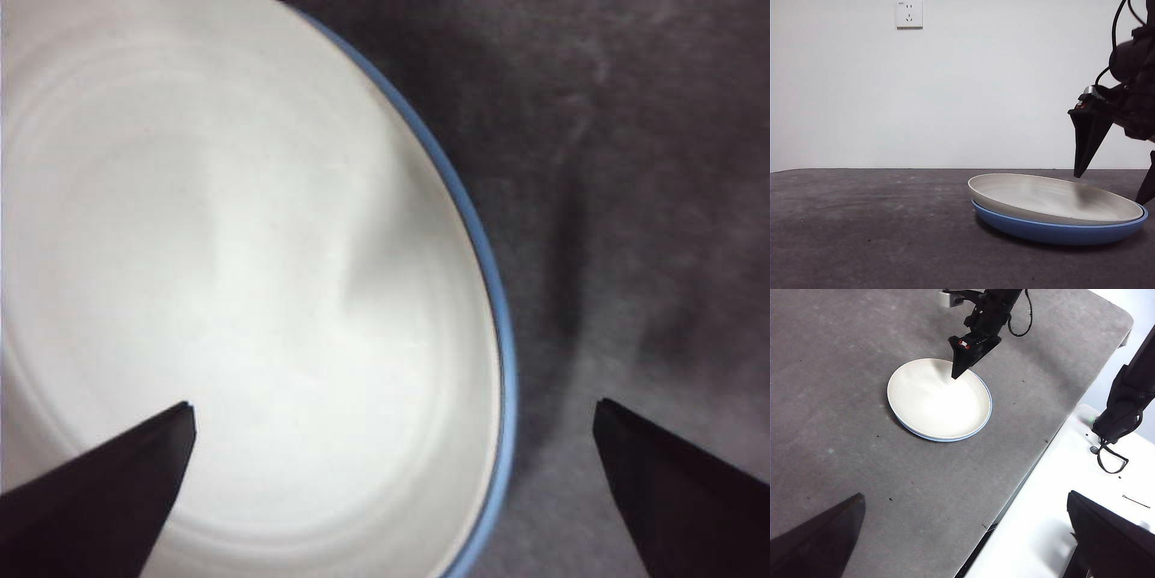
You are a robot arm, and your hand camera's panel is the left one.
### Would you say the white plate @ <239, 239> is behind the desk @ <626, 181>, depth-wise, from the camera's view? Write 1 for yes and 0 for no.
1

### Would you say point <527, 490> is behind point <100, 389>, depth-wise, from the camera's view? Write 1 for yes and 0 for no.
0

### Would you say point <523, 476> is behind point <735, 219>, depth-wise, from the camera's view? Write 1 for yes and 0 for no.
1

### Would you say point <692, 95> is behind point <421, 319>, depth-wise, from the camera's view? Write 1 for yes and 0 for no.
0

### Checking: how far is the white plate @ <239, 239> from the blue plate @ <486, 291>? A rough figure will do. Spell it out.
eight centimetres

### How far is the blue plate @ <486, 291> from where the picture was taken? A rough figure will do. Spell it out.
fourteen centimetres

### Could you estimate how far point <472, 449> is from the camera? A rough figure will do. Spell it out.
fifteen centimetres

